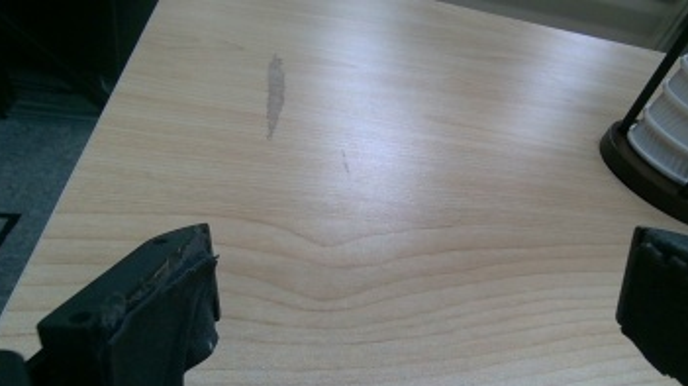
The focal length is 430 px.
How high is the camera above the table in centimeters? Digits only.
11.9
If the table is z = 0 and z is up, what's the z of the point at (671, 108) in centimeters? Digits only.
4.3
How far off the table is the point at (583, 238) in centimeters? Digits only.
0.0
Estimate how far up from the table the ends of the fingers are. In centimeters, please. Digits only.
3.9
